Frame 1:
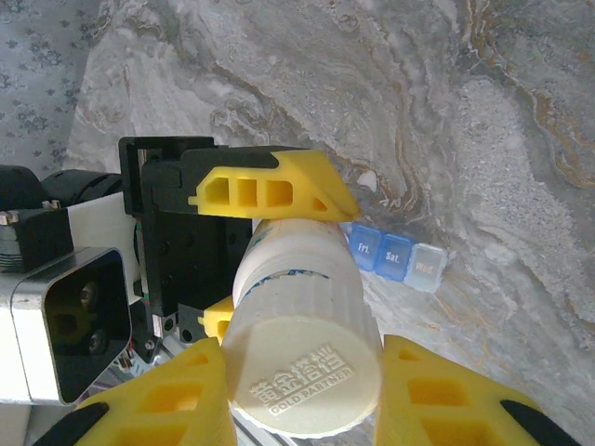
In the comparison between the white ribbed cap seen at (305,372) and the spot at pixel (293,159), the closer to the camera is the white ribbed cap seen at (305,372).
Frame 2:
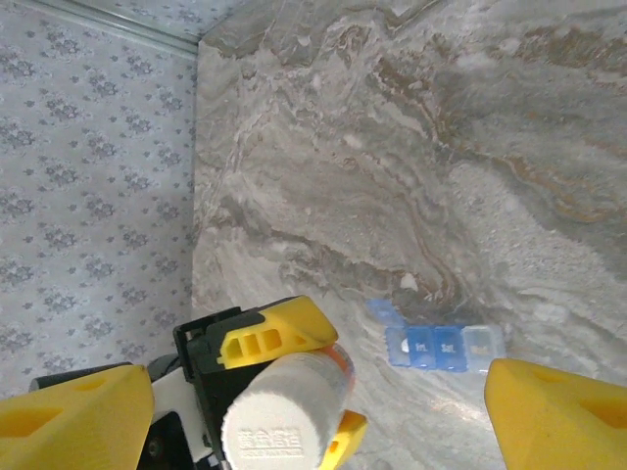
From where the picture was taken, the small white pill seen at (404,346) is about 15.3 inches away.
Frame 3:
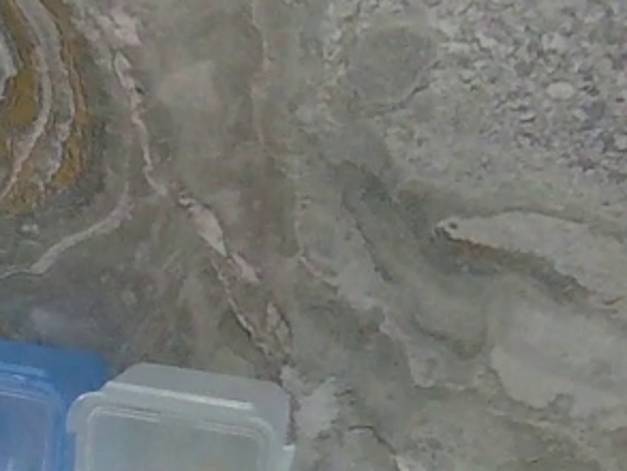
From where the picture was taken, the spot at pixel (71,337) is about 5.2 inches away.
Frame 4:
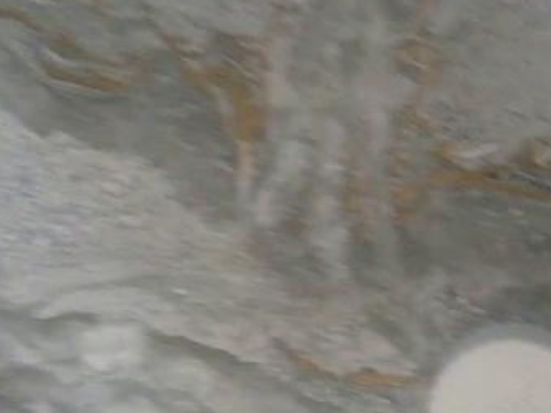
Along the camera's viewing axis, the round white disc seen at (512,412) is 5.8 inches out.
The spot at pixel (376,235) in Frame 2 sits 17.0 inches from the camera.
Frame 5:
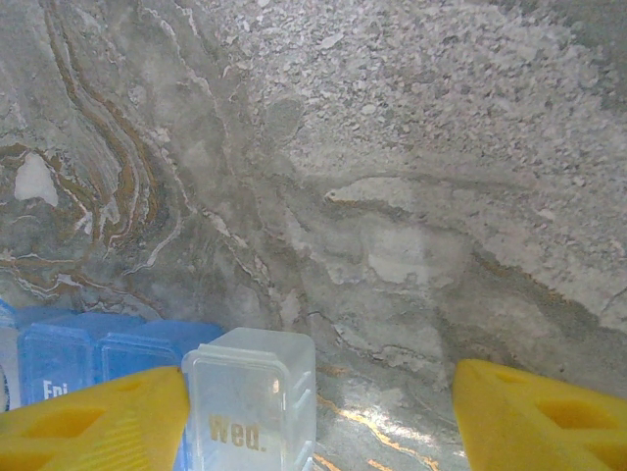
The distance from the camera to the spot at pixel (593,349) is 3.4 inches.
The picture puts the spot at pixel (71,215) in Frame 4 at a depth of 8.0 inches.
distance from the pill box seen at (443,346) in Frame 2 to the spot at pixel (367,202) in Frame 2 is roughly 7.0 inches
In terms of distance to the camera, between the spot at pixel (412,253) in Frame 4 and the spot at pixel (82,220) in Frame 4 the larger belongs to the spot at pixel (82,220) in Frame 4.
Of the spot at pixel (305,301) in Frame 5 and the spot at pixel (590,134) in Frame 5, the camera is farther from the spot at pixel (305,301) in Frame 5.
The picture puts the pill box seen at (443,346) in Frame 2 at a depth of 13.6 inches.
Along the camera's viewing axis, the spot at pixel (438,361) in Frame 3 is 5.0 inches out.
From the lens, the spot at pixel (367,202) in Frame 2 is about 17.5 inches away.
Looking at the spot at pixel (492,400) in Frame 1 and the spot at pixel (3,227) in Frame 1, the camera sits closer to the spot at pixel (492,400) in Frame 1.
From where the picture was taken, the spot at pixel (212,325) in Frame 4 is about 7.5 inches away.
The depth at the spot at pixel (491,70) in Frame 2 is 13.2 inches.
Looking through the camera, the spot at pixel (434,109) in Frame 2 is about 14.9 inches away.
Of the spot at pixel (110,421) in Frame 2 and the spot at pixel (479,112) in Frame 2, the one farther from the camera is the spot at pixel (479,112) in Frame 2.
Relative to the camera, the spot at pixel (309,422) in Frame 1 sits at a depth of 3.4 inches.
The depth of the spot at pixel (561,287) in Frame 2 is 11.7 inches.
